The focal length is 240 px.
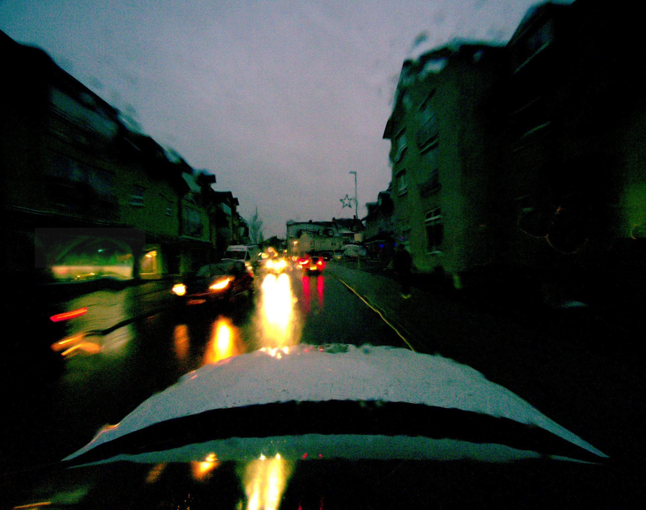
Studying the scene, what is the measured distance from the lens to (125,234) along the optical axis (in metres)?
12.8

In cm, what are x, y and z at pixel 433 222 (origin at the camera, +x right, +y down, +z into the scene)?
(582, -168, 1323)

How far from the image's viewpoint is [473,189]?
35.2 feet

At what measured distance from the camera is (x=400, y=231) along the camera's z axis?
56.6 ft

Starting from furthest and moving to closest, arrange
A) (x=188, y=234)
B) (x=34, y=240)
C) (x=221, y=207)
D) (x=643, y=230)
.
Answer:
1. (x=221, y=207)
2. (x=188, y=234)
3. (x=34, y=240)
4. (x=643, y=230)

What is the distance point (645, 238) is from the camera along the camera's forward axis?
12.4ft

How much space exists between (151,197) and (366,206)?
3029 centimetres

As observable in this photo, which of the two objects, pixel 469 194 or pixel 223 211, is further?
pixel 223 211

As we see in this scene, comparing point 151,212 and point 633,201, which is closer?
point 633,201

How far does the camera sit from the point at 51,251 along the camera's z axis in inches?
362

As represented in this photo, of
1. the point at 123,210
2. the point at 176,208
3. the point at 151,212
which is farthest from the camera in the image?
the point at 176,208

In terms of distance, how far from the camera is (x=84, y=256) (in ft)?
34.6

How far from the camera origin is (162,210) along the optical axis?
632 inches

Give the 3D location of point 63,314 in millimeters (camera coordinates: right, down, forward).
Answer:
(-3023, 692, 2770)

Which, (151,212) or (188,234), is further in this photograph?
(188,234)

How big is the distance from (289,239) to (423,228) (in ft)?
200

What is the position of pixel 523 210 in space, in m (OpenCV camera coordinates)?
(9.02, -1.98, 11.16)

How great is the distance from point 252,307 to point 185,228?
1444cm

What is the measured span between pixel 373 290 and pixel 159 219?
14.7 m

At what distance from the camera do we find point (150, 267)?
17.8 m

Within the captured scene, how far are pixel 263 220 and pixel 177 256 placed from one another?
14.0 metres

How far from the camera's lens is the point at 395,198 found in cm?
1796

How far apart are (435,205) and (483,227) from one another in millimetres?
2757
